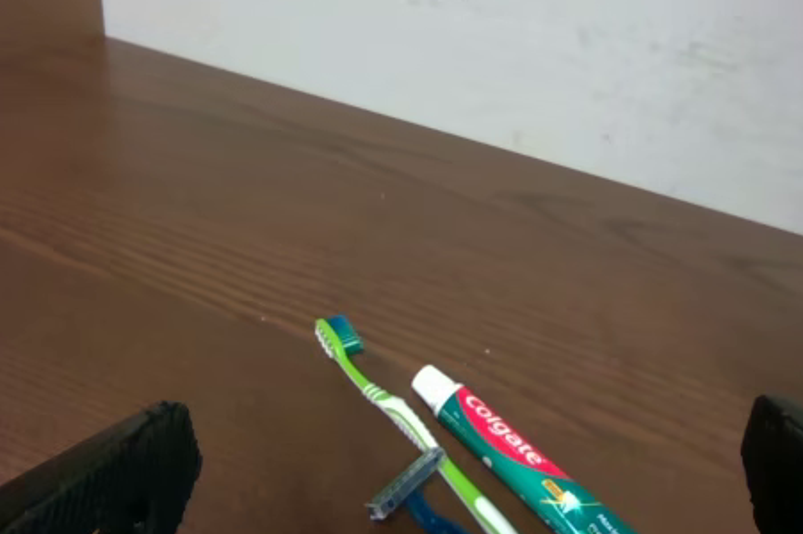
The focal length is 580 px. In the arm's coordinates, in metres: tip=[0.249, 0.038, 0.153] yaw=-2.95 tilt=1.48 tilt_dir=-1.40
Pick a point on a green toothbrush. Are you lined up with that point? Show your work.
Green toothbrush: at (339, 339)
Where the gripper would land, going straight down: below the picture
Offset right in the picture ≈ -0.032 m
Offset up in the picture ≈ 0.181 m
Picture right, in the arm's axes = (cos(yaw), sin(yaw)) = (cos(-2.95), sin(-2.95)) = (-0.982, -0.190)
Picture up, in the arm's axes = (-sin(yaw), cos(yaw)) = (0.190, -0.982)
Move = offset right × picture right + offset up × picture up = -0.032 × (-0.982, -0.190) + 0.181 × (0.190, -0.982) = (0.066, -0.172) m
New position = tip + move = (0.249, 0.038) + (0.066, -0.172) = (0.315, -0.134) m
Distance to move = √(0.066² + (-0.172)²) = 0.184 m
Lined up (within 0.02 m)? 0.184 ≥ 0.02, so no
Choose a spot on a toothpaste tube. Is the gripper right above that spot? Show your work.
Toothpaste tube: at (517, 469)
Where the gripper would land, going straight down: below the picture
Offset right in the picture ≈ 0.064 m
Offset up in the picture ≈ 0.107 m
Picture right, in the arm's axes = (cos(yaw), sin(yaw)) = (cos(-2.95), sin(-2.95)) = (-0.982, -0.190)
Picture up, in the arm's axes = (-sin(yaw), cos(yaw)) = (0.190, -0.982)
Move = offset right × picture right + offset up × picture up = 0.064 × (-0.982, -0.190) + 0.107 × (0.190, -0.982) = (-0.043, -0.117) m
New position = tip + move = (0.249, 0.038) + (-0.043, -0.117) = (0.206, -0.079) m
Distance to move = √((-0.043)² + (-0.117)²) = 0.125 m
Lined up (within 0.02 m)? 0.125 ≥ 0.02, so no
